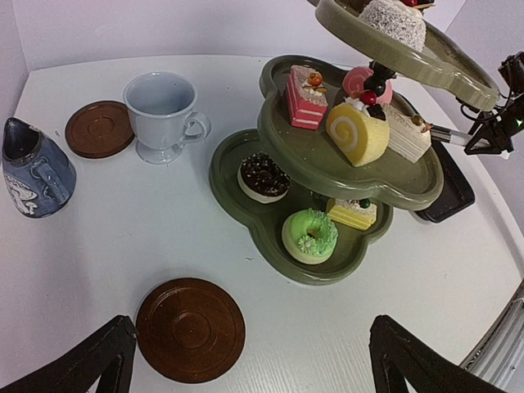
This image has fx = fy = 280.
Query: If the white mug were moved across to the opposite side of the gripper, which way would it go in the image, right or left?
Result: right
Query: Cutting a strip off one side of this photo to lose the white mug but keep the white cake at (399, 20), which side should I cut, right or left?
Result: left
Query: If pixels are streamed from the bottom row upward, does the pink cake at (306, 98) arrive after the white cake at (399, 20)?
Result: no
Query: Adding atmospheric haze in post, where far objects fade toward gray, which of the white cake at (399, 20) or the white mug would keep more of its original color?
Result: the white cake
